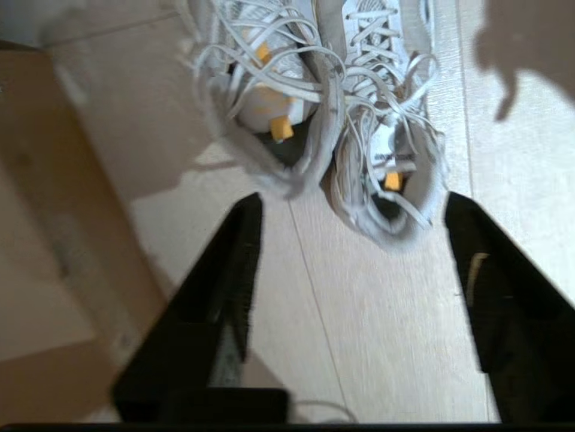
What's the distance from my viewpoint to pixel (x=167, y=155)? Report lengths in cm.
44.3 cm
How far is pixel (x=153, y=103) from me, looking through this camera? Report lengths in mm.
423 mm
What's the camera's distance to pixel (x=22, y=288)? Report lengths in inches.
19.0 in
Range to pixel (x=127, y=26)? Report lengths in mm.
395 mm
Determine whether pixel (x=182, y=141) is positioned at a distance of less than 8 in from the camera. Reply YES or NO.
NO
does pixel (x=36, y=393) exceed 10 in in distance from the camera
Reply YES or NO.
YES
